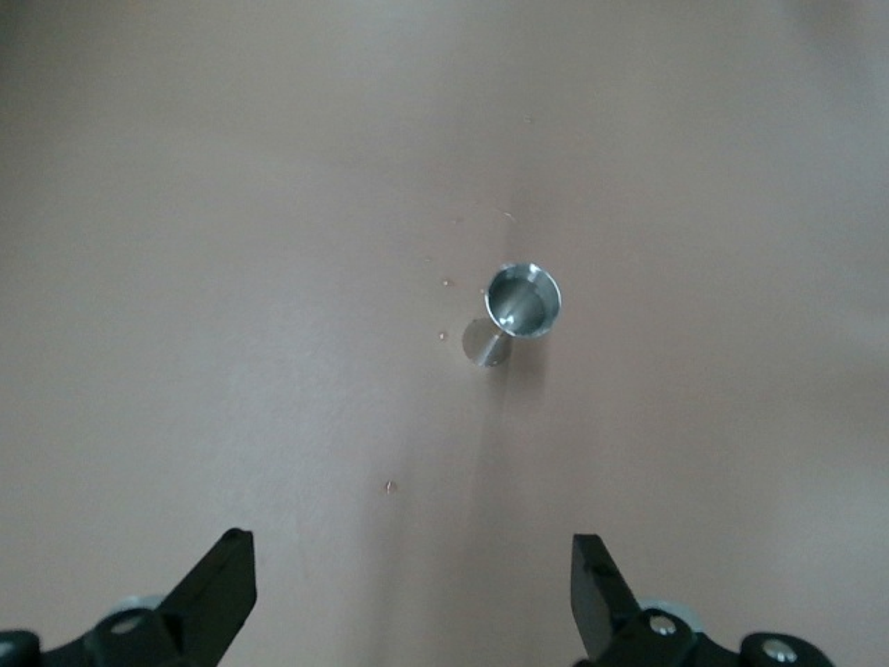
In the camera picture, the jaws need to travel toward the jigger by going up.
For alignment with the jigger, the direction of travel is right.
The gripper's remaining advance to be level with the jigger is 8.7 inches.
